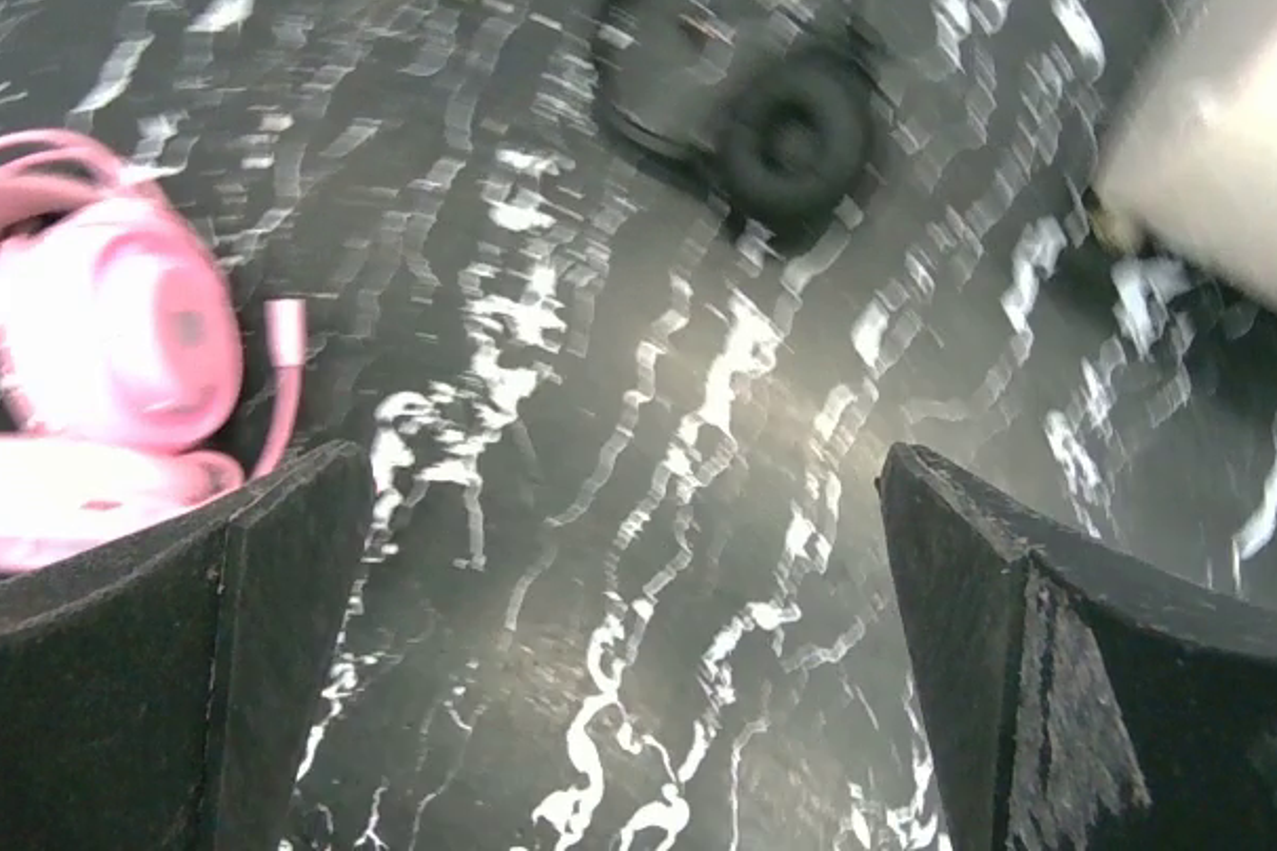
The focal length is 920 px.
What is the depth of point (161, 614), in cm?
8.7
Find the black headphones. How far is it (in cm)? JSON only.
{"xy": [782, 161], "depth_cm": 39.3}
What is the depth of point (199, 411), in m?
0.393
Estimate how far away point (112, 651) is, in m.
0.079
